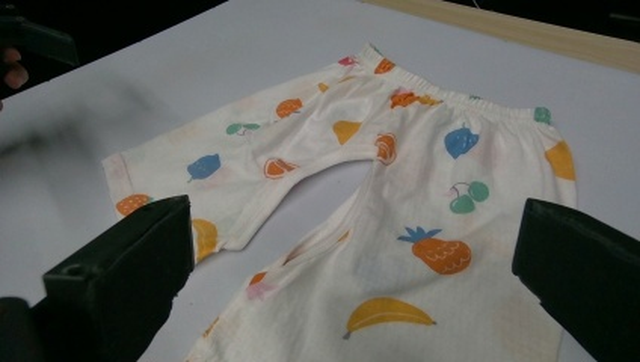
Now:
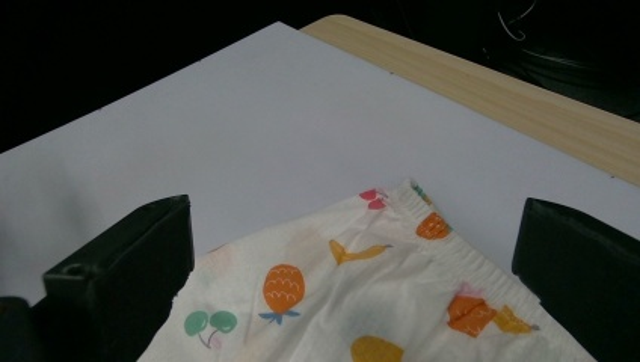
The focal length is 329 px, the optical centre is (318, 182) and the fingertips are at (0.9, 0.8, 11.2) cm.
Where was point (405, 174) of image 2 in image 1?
[366, 41]
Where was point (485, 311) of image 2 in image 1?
[413, 97]
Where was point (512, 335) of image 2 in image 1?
[428, 104]
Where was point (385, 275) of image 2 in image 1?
[354, 92]
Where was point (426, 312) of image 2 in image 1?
[378, 104]
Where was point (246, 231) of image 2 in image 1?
[262, 89]
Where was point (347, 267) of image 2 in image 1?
[330, 92]
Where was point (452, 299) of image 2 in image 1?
[393, 95]
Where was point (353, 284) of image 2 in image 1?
[333, 98]
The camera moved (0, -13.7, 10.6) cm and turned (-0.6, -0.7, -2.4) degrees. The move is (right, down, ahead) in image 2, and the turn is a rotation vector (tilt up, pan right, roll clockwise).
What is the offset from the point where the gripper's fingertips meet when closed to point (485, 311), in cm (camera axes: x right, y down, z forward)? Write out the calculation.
Same point in image 1: (413, 97)
Lens distortion: small
Corrected for the turn = (413, 97) rotated by (0.6, 0.7, 2.4) degrees = (421, 97)
Disparity in y = 97 - 311 = -214 px
Pixels from centre = 97 - 182 = -85 px
Depth = (focal length * move down - pixels from centre * move ahead) / disparity = (329 * (-13.7) - (-85) * 10.6) / (-214) = (-4507.3 - (-901)) / (-214) = -3606.3 / (-214) = 16.9 cm
Right of the camera = (x - centre x) * depth / focal length = (485 - 318) * 16.9 / 329 = 8.6 cm
Down from the camera = (y - centre y) * depth / focal length = (311 - 182) * 16.9 / 329 = 6.6 cm
Offset = (right, down, depth) - fingertips = (8.6, 6.6, 16.9) - (0.9, 0.8, 11.2) = (7.7, 5.8, 5.7) cm
Between the fingers? no
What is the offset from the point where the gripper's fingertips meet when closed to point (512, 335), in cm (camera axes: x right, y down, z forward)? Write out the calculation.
Same point in image 1: (428, 104)
Lens distortion: small
Corrected for the turn = (428, 104) rotated by (0.6, 0.7, 2.4) degrees = (436, 105)
Disparity in y = 105 - 335 = -230 px
Pixels from centre = 105 - 182 = -77 px
Depth = (focal length * move down - pixels from centre * move ahead) / disparity = (329 * (-13.7) - (-77) * 10.6) / (-230) = (-4507.3 - (-816.2)) / (-230) = -3691.1 / (-230) = 16.0 cm
Right of the camera: about 9.5 cm
Down from the camera: about 7.6 cm
Offset = (right, down, depth) - fingertips = (9.5, 7.6, 16.0) - (0.9, 0.8, 11.2) = (8.6, 6.8, 4.8) cm
Between the fingers? no
